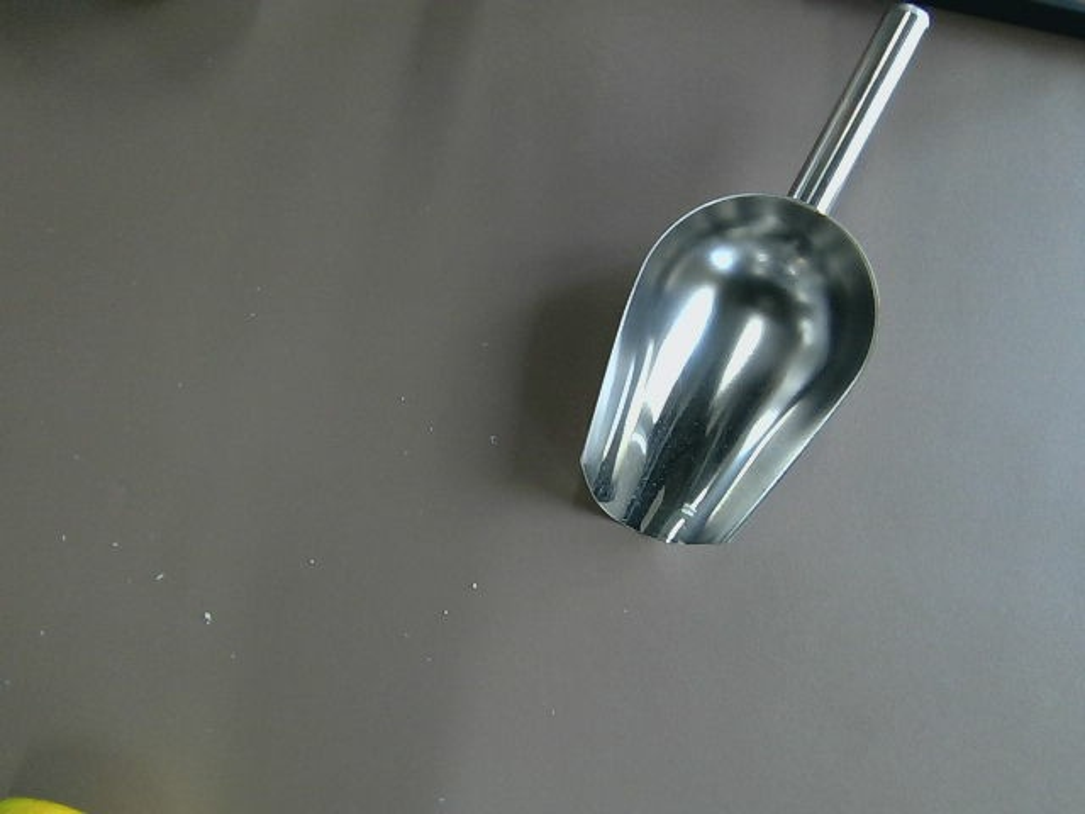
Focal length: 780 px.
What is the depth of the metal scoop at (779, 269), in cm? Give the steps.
Actual span ≈ 8.6 cm
Edge pixels: (671, 227), (875, 307)
Apparent span = √((875 − 671)² + (307 − 227)²) = 219 px
Depth = focal length × actual span ÷ apparent span = 780 × 8.6 ÷ 219 = 30.6 cm
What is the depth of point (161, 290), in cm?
35.1
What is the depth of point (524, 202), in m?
0.36
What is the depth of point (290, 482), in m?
0.34
